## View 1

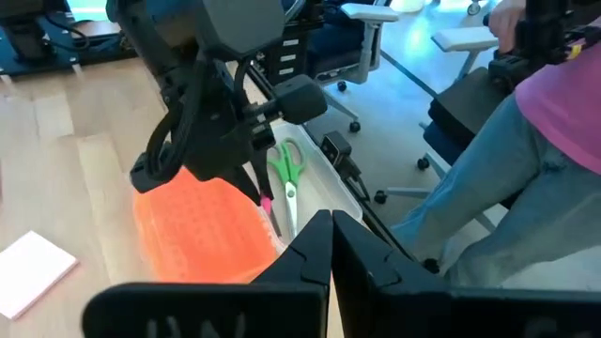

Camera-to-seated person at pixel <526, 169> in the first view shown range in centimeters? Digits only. 72.7
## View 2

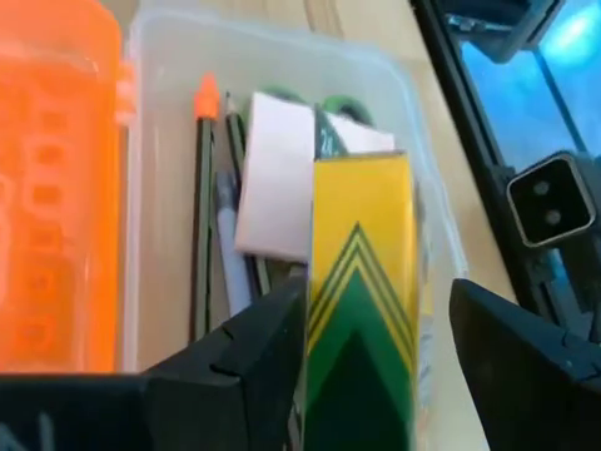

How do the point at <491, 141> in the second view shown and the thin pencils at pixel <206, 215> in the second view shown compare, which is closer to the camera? thin pencils at pixel <206, 215> in the second view shown
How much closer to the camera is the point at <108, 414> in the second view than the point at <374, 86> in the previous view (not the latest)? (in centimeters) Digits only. 215.2
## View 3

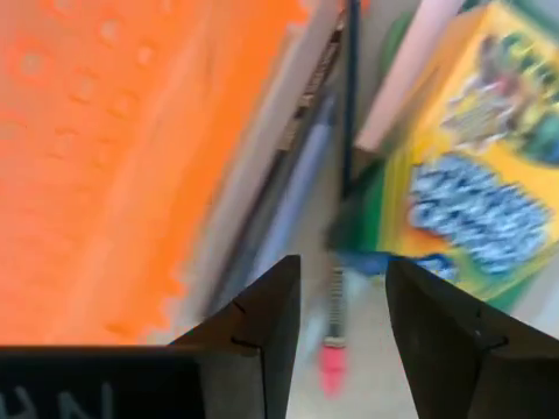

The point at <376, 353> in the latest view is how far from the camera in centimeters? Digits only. 18.0
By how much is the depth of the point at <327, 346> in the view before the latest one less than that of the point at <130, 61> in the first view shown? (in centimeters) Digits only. 52.9
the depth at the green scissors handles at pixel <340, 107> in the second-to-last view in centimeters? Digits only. 21.7
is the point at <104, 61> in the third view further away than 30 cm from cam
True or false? false
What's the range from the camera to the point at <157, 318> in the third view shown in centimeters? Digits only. 18.5
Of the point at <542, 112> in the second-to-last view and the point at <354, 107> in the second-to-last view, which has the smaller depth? point at <354, 107> in the second-to-last view
